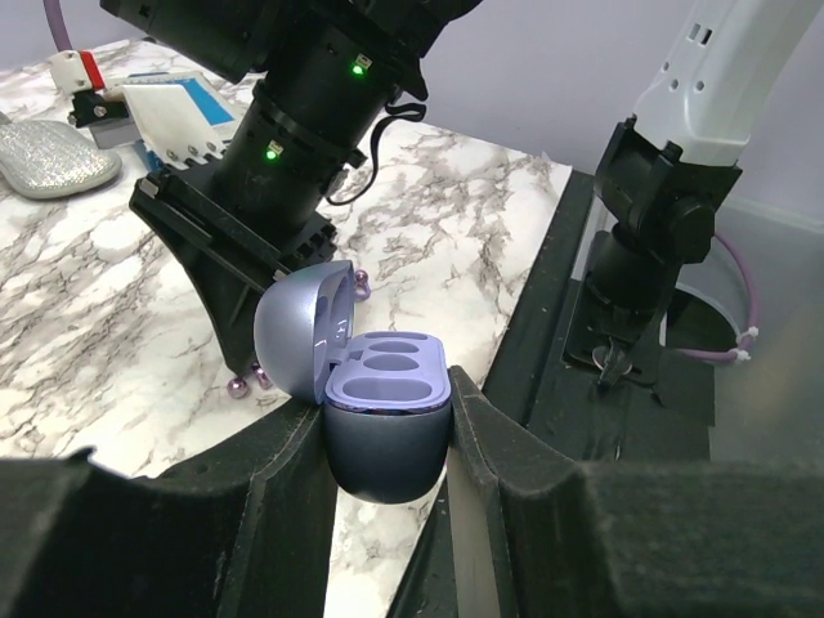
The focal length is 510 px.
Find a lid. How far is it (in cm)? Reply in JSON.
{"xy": [304, 314], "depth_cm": 9.7}
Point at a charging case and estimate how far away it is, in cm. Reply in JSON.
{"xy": [381, 389], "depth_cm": 10.7}
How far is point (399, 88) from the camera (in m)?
0.237
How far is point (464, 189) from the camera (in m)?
0.559
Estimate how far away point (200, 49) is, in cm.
21.1
